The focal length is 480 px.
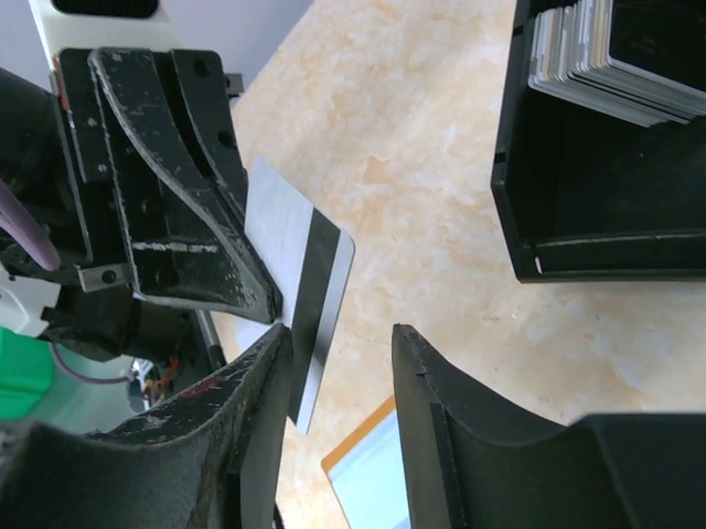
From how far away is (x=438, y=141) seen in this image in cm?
40.9

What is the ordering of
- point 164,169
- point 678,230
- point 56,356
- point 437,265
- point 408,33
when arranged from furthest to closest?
point 56,356 > point 408,33 > point 437,265 > point 678,230 > point 164,169

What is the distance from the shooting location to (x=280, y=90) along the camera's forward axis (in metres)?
0.61

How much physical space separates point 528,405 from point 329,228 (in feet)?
0.71

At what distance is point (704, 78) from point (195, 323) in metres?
0.49

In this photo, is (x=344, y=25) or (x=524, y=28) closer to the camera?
(x=524, y=28)

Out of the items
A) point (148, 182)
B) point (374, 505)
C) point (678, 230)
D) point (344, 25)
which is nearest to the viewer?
point (148, 182)

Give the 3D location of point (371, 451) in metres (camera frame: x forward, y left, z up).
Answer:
(0.337, -0.013, -0.133)

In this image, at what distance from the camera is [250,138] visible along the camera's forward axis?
0.62 meters

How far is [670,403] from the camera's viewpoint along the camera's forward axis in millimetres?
242

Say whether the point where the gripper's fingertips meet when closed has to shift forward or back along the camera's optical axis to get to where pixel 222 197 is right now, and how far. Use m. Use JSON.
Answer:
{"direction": "forward", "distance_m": 0.028}

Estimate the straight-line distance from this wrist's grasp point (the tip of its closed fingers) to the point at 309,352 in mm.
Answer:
13

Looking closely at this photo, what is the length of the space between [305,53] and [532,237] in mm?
448

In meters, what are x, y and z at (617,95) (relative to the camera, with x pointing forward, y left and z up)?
(0.275, -0.154, 0.099)

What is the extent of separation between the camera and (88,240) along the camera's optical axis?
0.20m

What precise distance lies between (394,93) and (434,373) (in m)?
0.41

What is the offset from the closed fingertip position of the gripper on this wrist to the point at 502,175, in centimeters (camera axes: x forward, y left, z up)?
(11.2, -8.5, 7.0)

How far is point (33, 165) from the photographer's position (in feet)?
0.79

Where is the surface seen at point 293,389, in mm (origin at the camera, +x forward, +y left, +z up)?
(159, 20, -42)

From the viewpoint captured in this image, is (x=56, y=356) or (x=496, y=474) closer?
(x=496, y=474)

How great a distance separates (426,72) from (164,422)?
440 mm

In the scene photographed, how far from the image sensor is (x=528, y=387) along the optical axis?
29.0 centimetres

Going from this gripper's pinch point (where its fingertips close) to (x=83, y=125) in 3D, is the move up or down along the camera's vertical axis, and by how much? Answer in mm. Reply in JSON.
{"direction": "up", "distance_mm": 76}

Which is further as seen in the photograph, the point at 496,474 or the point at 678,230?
the point at 678,230

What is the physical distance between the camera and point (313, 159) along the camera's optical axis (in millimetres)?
515

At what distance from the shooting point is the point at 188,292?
0.640 feet

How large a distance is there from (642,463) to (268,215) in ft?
0.44
